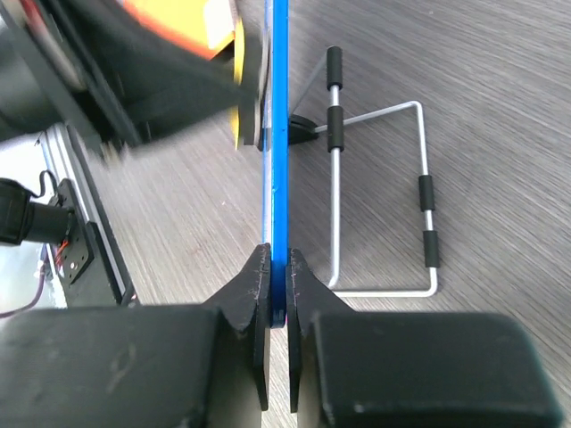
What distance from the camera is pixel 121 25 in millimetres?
185

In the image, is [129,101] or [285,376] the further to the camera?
[285,376]

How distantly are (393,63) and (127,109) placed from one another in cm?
22.1

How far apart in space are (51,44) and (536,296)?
0.300 meters

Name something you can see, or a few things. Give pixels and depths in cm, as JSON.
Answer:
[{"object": "whiteboard", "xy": [281, 107], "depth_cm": 13.2}]

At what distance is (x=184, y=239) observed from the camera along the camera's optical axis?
1.352ft

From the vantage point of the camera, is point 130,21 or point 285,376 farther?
point 285,376

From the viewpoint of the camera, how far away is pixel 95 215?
0.551 meters

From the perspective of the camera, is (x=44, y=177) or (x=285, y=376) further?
(x=44, y=177)

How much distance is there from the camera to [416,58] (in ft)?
0.951

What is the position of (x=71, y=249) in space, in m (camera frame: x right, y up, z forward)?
(-0.342, -0.057, 0.550)

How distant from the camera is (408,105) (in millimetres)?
286

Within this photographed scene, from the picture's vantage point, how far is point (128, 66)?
0.190 meters

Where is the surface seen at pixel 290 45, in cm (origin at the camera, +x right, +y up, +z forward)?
(0.4, 18.2, 37.7)

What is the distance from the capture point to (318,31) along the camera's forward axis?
0.358 meters

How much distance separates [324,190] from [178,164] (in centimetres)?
22.1

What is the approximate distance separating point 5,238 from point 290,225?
1.373 ft

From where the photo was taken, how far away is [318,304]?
0.085m
